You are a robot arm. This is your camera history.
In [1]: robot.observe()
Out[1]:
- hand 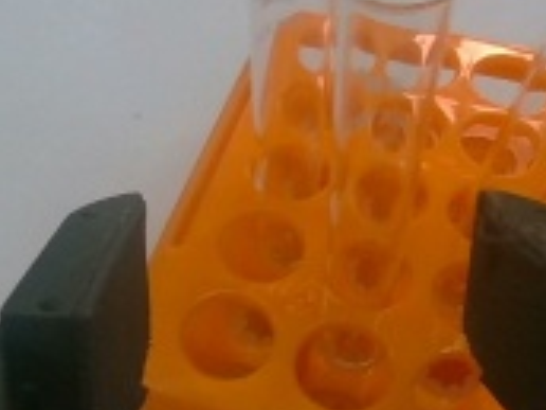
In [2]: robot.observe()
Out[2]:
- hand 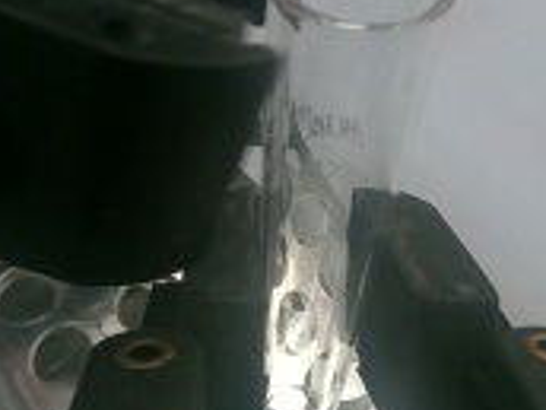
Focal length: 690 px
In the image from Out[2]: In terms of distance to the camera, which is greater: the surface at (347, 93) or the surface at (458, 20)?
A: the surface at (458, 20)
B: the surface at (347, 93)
A
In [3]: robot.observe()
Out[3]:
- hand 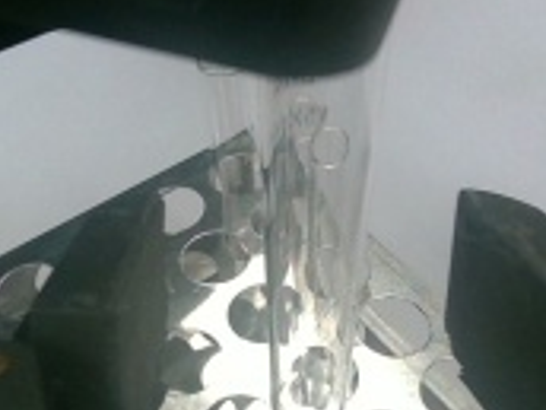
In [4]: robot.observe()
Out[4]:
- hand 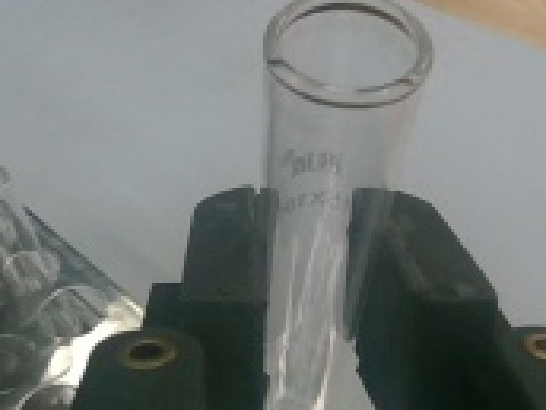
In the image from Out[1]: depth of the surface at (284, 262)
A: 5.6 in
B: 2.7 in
A
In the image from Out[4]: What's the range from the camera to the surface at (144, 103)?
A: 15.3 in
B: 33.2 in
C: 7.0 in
A
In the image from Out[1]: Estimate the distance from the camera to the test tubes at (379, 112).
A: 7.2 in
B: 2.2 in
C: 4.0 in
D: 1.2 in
C
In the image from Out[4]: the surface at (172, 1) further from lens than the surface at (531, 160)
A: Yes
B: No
A
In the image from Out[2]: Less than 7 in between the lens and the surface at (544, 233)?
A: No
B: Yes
A
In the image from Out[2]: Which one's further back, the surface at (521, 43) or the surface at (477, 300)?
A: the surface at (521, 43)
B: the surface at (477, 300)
A
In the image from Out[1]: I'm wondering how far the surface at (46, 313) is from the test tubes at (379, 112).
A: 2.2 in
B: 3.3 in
A
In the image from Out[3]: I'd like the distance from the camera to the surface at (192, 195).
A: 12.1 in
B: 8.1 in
B
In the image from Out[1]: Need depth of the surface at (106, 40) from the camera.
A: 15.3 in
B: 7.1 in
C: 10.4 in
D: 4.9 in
C
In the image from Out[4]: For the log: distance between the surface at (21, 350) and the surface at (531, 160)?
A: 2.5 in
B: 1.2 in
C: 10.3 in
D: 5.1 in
C
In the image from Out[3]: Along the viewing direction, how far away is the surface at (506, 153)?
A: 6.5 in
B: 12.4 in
B
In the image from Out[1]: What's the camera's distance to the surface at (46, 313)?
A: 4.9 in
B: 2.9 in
B
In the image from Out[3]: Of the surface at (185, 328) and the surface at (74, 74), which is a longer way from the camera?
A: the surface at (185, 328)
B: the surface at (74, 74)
B
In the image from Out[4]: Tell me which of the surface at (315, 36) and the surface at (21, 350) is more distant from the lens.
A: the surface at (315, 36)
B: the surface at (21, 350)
B
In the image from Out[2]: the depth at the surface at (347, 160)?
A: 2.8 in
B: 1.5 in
A
